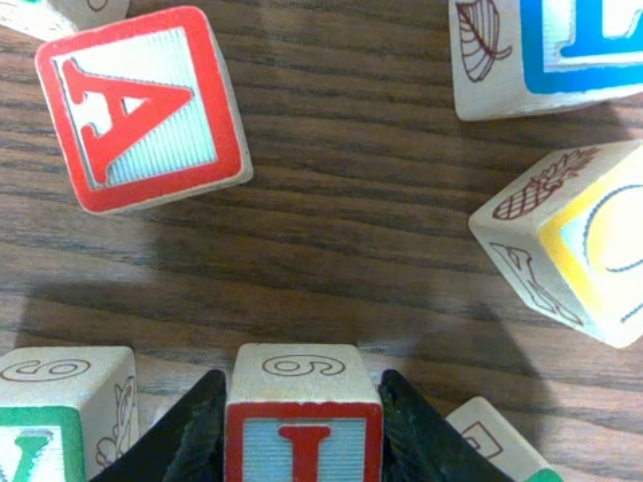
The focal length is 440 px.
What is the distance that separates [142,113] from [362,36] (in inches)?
2.24

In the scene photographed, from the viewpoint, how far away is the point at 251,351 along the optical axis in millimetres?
102

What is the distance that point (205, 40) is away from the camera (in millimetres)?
70

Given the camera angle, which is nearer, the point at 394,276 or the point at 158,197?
the point at 158,197

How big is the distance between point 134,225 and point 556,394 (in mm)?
117

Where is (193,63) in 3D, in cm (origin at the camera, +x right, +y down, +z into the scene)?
(-2.1, -2.9, 7.0)

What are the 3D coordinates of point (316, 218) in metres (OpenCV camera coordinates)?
(-0.001, -0.005, 0.106)

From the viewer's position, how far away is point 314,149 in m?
0.104

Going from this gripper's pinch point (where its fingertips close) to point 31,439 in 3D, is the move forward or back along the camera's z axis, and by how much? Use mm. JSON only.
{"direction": "back", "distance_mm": 21}

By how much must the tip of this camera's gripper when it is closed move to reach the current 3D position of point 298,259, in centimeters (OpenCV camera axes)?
(0.0, -2.9, 1.2)

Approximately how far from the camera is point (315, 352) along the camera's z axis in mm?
102

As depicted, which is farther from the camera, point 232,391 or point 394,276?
point 394,276

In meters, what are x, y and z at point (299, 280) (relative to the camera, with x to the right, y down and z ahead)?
(-0.006, 0.010, 0.107)

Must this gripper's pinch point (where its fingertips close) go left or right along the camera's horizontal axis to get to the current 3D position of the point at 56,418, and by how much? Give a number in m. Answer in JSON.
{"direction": "left", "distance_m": 0.041}

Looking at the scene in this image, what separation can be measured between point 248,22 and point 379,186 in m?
0.049

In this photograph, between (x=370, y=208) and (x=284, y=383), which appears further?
(x=370, y=208)

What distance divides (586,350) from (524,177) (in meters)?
0.050

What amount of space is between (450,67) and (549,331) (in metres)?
0.072

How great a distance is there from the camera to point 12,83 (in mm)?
95

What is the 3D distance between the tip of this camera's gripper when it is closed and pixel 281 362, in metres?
0.008

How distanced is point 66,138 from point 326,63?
5.9cm

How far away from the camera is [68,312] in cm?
10.2

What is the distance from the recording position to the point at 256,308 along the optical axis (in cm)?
10.7

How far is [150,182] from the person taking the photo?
0.236ft

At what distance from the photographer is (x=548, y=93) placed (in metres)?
0.078
